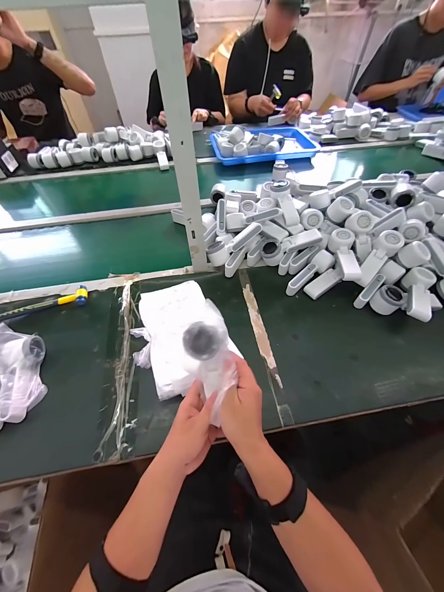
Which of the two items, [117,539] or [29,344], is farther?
[29,344]

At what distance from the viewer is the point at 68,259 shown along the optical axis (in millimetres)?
1767

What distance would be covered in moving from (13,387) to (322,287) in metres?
0.703

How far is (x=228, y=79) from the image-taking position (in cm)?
153.1

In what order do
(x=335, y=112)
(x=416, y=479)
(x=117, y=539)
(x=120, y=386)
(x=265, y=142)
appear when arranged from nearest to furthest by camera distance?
(x=117, y=539), (x=120, y=386), (x=416, y=479), (x=265, y=142), (x=335, y=112)

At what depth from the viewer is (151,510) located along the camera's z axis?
308mm

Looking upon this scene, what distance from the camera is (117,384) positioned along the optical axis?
0.497 m

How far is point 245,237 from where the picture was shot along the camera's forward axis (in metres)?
0.646

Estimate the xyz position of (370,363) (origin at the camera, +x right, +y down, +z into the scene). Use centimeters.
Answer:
(32.7, 14.7, 51.9)

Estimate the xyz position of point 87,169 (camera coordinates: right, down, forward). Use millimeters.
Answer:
(-605, -571, 1065)

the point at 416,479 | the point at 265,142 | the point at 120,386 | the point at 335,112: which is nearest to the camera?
the point at 120,386

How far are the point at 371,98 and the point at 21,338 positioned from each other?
6.968ft

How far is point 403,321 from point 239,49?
70.36 inches

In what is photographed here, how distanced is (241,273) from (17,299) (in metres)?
0.616

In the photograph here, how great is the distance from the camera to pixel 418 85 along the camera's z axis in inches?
53.15

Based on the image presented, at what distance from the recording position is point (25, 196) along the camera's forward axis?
1.123 m

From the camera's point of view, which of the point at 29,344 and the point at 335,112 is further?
the point at 335,112

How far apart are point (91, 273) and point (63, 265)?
0.191 metres

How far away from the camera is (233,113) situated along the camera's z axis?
1550mm

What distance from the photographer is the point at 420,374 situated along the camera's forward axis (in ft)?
1.651

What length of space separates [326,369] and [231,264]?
1.101ft

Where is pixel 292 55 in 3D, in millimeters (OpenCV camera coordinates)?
(410, -1409, 1384)

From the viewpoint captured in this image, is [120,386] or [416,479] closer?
[120,386]
